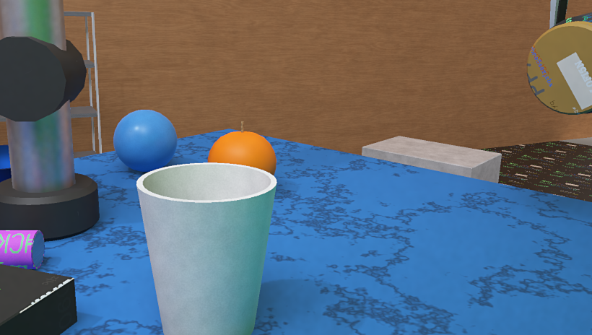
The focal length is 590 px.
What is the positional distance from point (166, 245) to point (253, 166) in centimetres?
24.9

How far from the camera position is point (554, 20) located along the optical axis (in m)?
0.504

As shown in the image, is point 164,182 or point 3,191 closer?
point 164,182

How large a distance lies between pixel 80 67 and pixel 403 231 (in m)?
0.291

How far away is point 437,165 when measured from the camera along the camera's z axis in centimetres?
254.1

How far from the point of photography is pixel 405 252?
44.2 cm

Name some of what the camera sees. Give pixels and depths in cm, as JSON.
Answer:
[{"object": "cup", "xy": [207, 246], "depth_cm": 28.3}, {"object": "ball", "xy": [145, 140], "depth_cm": 59.7}]

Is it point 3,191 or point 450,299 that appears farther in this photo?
point 3,191

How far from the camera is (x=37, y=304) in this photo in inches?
11.68

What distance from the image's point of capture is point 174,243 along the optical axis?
285 millimetres

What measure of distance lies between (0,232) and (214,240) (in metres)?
0.189

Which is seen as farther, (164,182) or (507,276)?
(507,276)

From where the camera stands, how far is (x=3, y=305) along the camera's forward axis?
0.290m

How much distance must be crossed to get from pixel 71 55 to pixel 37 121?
57 mm

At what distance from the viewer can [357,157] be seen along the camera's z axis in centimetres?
72.7

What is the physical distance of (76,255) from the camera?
1.370 ft

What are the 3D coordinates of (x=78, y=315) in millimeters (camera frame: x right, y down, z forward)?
(-126, 86, 338)

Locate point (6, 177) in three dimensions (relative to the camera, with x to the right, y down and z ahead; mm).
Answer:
(-252, 9, 510)
